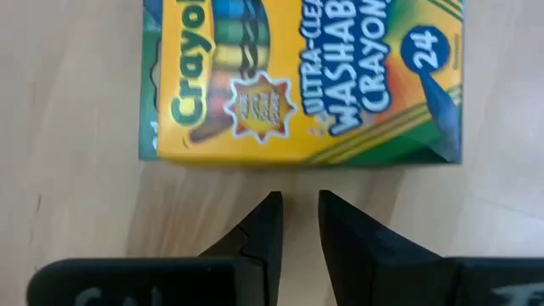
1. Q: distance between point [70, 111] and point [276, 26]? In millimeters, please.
From point [70, 111] to point [276, 26] it is 89 millimeters.
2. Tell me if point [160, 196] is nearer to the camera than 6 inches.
yes
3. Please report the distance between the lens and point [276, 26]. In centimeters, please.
The camera sees point [276, 26] at a depth of 7.8 centimeters.
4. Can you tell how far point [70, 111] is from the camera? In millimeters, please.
Seen from the camera, point [70, 111] lies at a depth of 108 millimeters.
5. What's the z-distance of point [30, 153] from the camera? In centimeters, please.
From the viewpoint of this photo, point [30, 153] is 10.7 centimeters away.
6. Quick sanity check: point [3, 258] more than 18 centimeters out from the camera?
no
